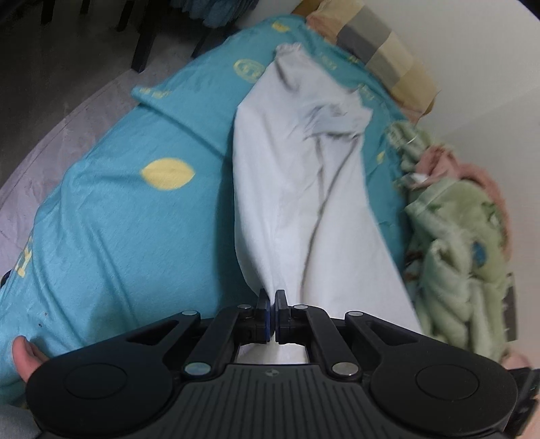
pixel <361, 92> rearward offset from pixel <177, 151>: 43 centimetres
